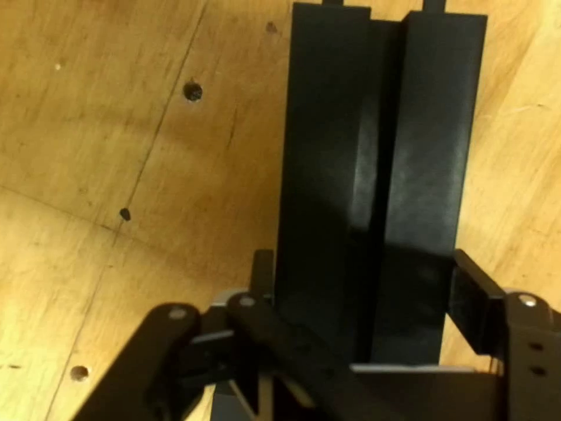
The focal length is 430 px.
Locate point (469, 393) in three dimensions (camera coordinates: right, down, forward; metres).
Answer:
(0.039, 0.038, 0.088)

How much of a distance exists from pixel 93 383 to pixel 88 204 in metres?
0.097

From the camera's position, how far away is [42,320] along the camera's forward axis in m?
0.223

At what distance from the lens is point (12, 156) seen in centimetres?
21.1

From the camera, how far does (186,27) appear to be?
0.677 ft

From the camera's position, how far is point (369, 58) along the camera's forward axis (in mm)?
157

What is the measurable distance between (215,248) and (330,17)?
126 mm

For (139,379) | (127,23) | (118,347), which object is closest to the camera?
(139,379)

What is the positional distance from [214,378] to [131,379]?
0.033 m

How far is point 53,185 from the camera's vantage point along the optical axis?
8.43 inches

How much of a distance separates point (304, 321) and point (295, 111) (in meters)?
0.076

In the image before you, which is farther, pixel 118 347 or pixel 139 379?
pixel 118 347

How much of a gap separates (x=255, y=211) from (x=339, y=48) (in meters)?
0.099

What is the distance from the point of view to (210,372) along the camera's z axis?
0.377 feet

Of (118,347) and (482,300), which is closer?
(482,300)

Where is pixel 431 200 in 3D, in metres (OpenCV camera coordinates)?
(0.054, -0.003, 0.154)

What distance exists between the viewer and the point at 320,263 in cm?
15.6

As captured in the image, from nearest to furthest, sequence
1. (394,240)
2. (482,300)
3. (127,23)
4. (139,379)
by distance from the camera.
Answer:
(139,379) < (482,300) < (394,240) < (127,23)

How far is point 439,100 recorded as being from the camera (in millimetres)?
149

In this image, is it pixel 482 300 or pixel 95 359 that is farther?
pixel 95 359

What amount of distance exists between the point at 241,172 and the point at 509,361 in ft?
0.503

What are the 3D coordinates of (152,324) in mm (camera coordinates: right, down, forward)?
(-32, 28, 106)

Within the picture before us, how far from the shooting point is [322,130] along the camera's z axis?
0.490 ft
